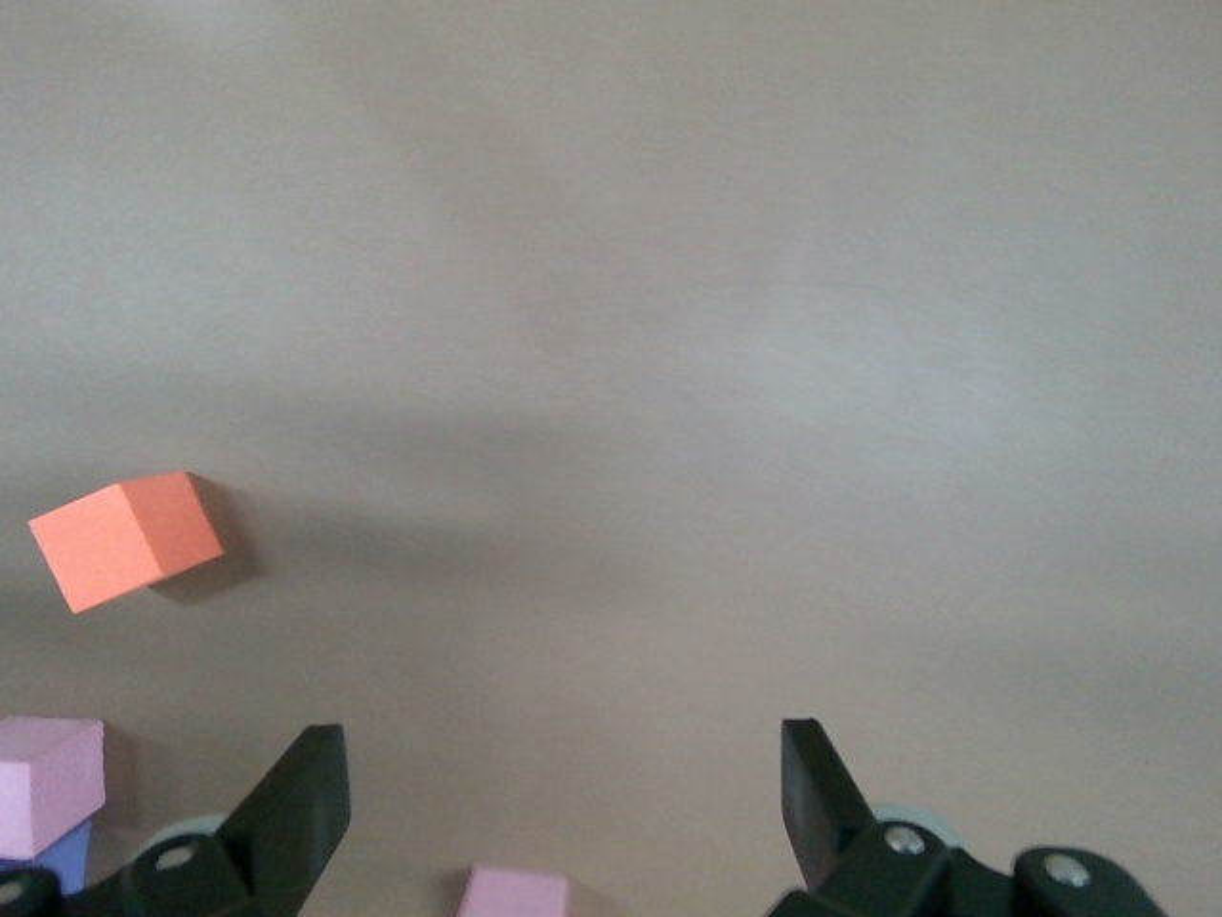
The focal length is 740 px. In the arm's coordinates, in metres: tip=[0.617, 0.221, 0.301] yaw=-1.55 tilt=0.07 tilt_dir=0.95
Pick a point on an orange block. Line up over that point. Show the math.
Orange block: at (126, 539)
Going straight down, the gripper lands at: (622, 520)
Error right in the picture: about -0.278 m
Error up in the picture: about 0.001 m
Picture right, in the arm's axes = (cos(yaw), sin(yaw)) = (cos(-1.55), sin(-1.55)) = (0.021, -1.000)
Picture up, in the arm's axes = (-sin(yaw), cos(yaw)) = (1.000, 0.021)
Move = error right * picture right + error up * picture up = -0.278 * (0.021, -1.000) + 0.001 * (1.000, 0.021) = (-0.005, 0.278) m
Target = tip + move = (0.617, 0.221) + (-0.005, 0.278) = (0.612, 0.499) m
Distance to move = sqrt((-0.005)^2 + 0.278^2) = 0.278 m
Lined up to begin with (within 0.02 m)? 0.278 >= 0.02, so no
